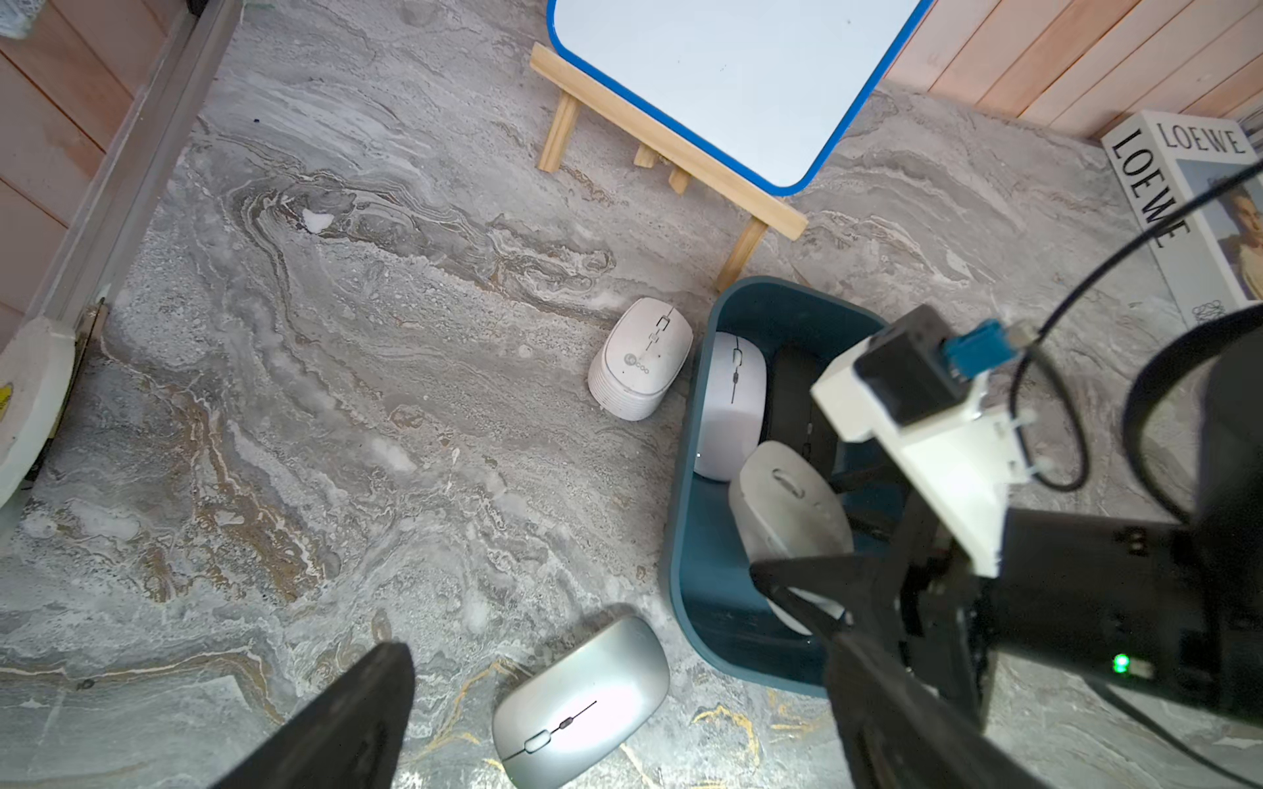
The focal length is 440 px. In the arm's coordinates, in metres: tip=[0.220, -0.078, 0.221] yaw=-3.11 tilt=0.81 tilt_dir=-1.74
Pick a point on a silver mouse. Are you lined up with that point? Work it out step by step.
Silver mouse: pixel (581, 705)
Spot straight below the gripper: (558, 586)
Gap right in the picture ≈ 0.015 m
Gap up in the picture ≈ -0.061 m
Picture right, in the arm's axes = (cos(yaw), sin(yaw)) = (cos(-3.11), sin(-3.11)) = (-1.000, -0.032)
Picture up, in the arm's axes = (-sin(yaw), cos(yaw)) = (0.032, -1.000)
Move = gap right × picture right + gap up × picture up = 0.015 × (-1.000, -0.032) + (-0.061) × (0.032, -1.000) = (-0.017, 0.061) m
Target = tip + move = (0.220, -0.078) + (-0.017, 0.061) = (0.203, -0.017) m
Distance to move = √((-0.017)² + 0.061²) = 0.063 m
Lined up (within 0.02 m)? 0.063 ≥ 0.02, so no
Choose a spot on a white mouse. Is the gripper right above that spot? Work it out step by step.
White mouse: pixel (734, 401)
Spot straight below the gripper: (558, 586)
Gap right in the picture ≈ 0.117 m
Gap up in the picture ≈ 0.114 m
Picture right, in the arm's axes = (cos(yaw), sin(yaw)) = (cos(-3.11), sin(-3.11)) = (-1.000, -0.032)
Picture up, in the arm's axes = (-sin(yaw), cos(yaw)) = (0.032, -1.000)
Move = gap right × picture right + gap up × picture up = 0.117 × (-1.000, -0.032) + 0.114 × (0.032, -1.000) = (-0.113, -0.118) m
Target = tip + move = (0.220, -0.078) + (-0.113, -0.118) = (0.107, -0.196) m
Distance to move = √((-0.113)² + (-0.118)²) = 0.163 m
Lined up (within 0.02 m)? 0.163 ≥ 0.02, so no
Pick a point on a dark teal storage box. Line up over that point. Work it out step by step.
Dark teal storage box: pixel (769, 310)
Spot straight below the gripper: (558, 586)
Gap right in the picture ≈ 0.145 m
Gap up in the picture ≈ 0.179 m
Picture right, in the arm's axes = (cos(yaw), sin(yaw)) = (cos(-3.11), sin(-3.11)) = (-1.000, -0.032)
Picture up, in the arm's axes = (-sin(yaw), cos(yaw)) = (0.032, -1.000)
Move = gap right × picture right + gap up × picture up = 0.145 × (-1.000, -0.032) + 0.179 × (0.032, -1.000) = (-0.139, -0.184) m
Target = tip + move = (0.220, -0.078) + (-0.139, -0.184) = (0.081, -0.262) m
Distance to move = √((-0.139)² + (-0.184)²) = 0.231 m
Lined up already (within 0.02 m)? 0.231 ≥ 0.02, so no
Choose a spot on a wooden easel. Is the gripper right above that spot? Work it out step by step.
Wooden easel: pixel (664, 146)
Spot straight below the gripper: (558, 586)
Gap right in the picture ≈ 0.054 m
Gap up in the picture ≈ 0.266 m
Picture right, in the arm's axes = (cos(yaw), sin(yaw)) = (cos(-3.11), sin(-3.11)) = (-1.000, -0.032)
Picture up, in the arm's axes = (-sin(yaw), cos(yaw)) = (0.032, -1.000)
Move = gap right × picture right + gap up × picture up = 0.054 × (-1.000, -0.032) + 0.266 × (0.032, -1.000) = (-0.045, -0.268) m
Target = tip + move = (0.220, -0.078) + (-0.045, -0.268) = (0.175, -0.346) m
Distance to move = √((-0.045)² + (-0.268)²) = 0.272 m
Lined up (within 0.02 m)? 0.272 ≥ 0.02, so no
